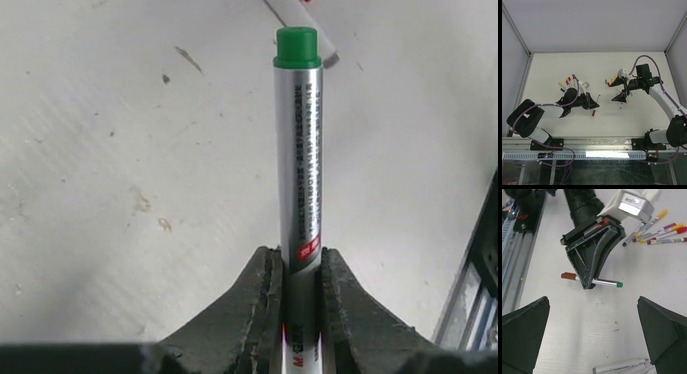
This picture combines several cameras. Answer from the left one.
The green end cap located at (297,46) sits 104 mm from the camera.
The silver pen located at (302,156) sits 113 mm from the camera.
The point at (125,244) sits 191 mm from the camera.
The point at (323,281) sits 115 mm from the camera.
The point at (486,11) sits 459 mm from the camera.
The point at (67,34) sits 188 mm from the camera.
